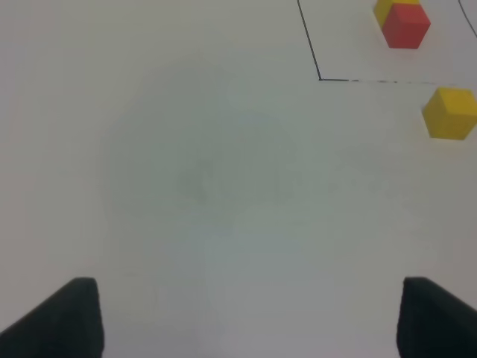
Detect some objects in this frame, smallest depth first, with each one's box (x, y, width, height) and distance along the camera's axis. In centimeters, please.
- yellow cube: [423, 87, 54, 53], 47.8 cm
- red cube: [382, 3, 49, 46], 56.9 cm

